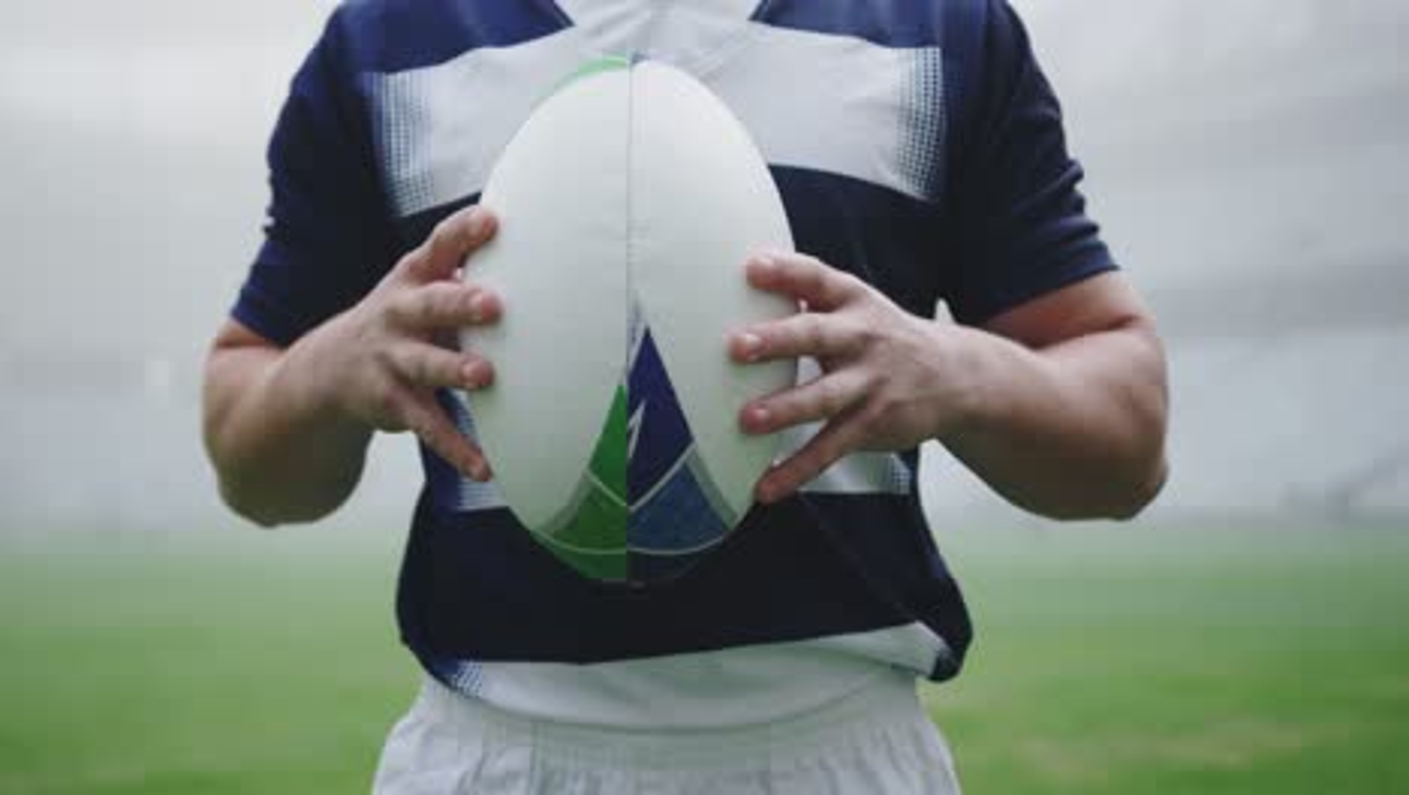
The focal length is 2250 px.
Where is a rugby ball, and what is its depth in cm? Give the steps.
Position in the image: (624, 323)
Edges: (618, 576), (630, 64)
Size in the image = √((630 - 618)² + (576 - 64)²) = 512 px
Actual size ≈ 28.0 cm
Distance from the camera = focal length × actual size / size in the image = 2250 × 28.0 / 512 = 123.0 cm
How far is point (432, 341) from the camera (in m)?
1.234
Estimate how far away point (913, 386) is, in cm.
119.0
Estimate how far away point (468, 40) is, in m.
1.399
